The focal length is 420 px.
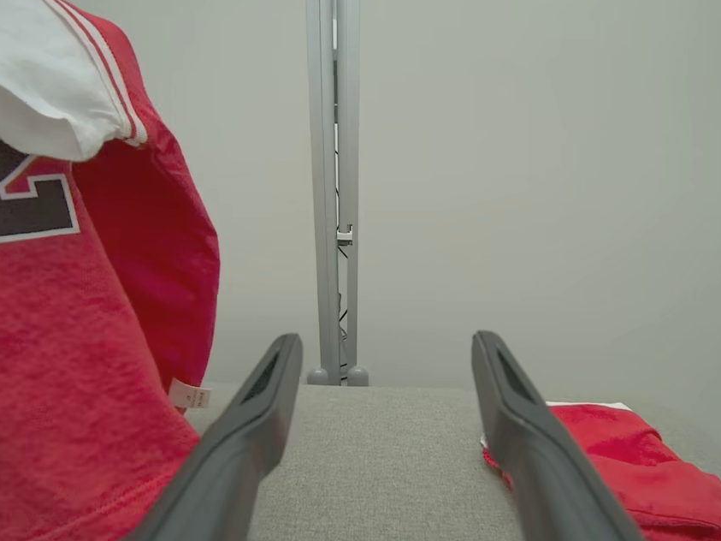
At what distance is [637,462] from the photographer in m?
0.312

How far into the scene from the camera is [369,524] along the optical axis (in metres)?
0.267

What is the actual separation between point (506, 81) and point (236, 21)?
403 mm

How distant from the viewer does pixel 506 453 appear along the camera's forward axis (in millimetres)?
78

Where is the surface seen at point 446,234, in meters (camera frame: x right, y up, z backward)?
(0.142, 0.058, -0.702)

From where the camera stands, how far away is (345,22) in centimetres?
63.7

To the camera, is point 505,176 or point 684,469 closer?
point 684,469

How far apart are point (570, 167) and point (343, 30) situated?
1.312 ft

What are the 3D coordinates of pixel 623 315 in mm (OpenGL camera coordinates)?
(460, -78, -706)

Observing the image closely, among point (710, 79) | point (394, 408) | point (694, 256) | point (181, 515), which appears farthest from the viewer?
point (694, 256)

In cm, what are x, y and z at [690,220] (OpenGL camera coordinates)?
(53.7, 8.3, -66.0)

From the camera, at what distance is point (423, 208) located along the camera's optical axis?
2.279ft

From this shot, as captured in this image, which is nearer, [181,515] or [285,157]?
[181,515]

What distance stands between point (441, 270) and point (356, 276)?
0.148 metres

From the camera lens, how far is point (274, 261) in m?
0.728

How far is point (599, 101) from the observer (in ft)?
2.076

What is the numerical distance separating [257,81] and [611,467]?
65.9cm

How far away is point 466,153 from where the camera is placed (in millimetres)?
668

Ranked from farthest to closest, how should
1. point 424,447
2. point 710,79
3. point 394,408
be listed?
point 710,79, point 394,408, point 424,447

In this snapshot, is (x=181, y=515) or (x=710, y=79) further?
(x=710, y=79)

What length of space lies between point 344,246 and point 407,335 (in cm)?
19.6

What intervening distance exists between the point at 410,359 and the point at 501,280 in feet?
0.707

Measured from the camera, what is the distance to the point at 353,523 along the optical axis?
26.8 centimetres
